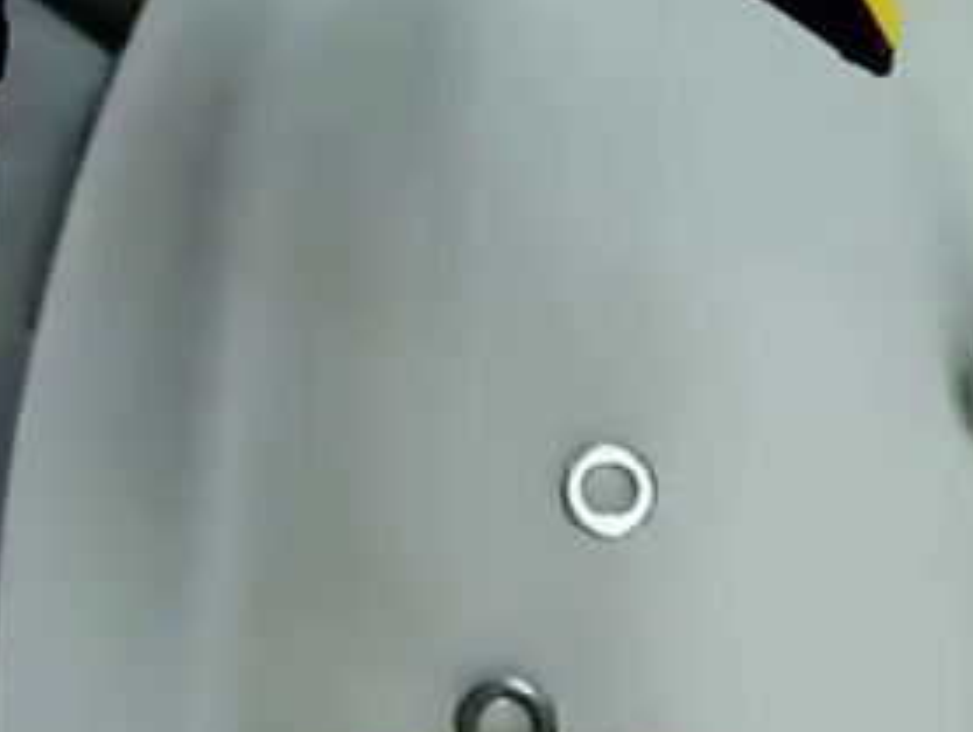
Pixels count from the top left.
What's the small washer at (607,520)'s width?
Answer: Close to 19 millimeters.
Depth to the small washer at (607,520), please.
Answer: The camera is 147 millimeters from the small washer at (607,520).
